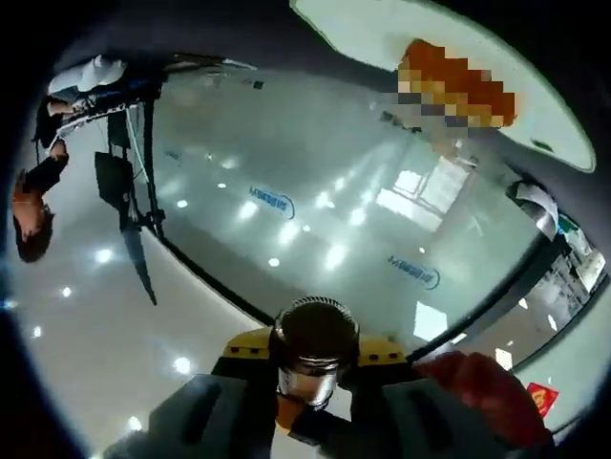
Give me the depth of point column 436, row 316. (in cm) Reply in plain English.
Roughly 79.3 cm from the viewpoint.
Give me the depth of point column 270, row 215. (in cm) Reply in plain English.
Roughly 89.6 cm from the viewpoint.
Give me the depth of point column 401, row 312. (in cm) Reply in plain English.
Roughly 86.7 cm from the viewpoint.
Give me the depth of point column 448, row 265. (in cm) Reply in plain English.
Roughly 66.0 cm from the viewpoint.
